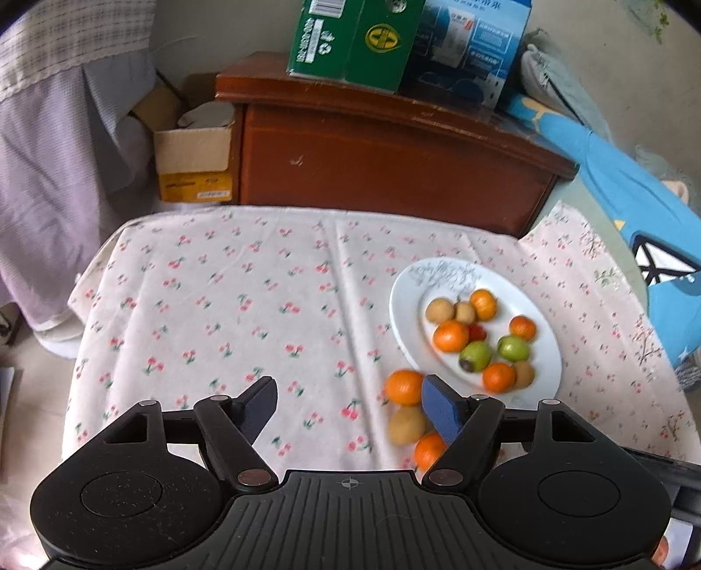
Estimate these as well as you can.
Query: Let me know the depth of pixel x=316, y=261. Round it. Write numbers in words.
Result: Thirty-four centimetres
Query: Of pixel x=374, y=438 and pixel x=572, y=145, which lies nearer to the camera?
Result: Pixel x=374, y=438
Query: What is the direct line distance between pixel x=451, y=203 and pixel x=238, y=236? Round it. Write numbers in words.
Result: Twenty-eight centimetres
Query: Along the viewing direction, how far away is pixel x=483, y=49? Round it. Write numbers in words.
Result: Forty-one centimetres
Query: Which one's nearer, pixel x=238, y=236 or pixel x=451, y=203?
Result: Pixel x=238, y=236
